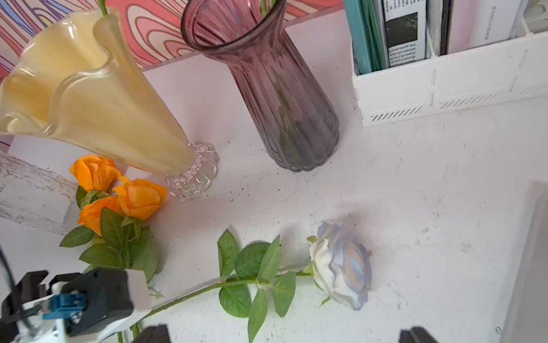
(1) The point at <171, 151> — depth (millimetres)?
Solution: 398 mm
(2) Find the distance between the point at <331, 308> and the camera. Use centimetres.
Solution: 33.1 cm
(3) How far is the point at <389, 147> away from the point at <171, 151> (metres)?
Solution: 0.278 m
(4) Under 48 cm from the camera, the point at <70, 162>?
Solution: No
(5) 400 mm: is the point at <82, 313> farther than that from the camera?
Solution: No
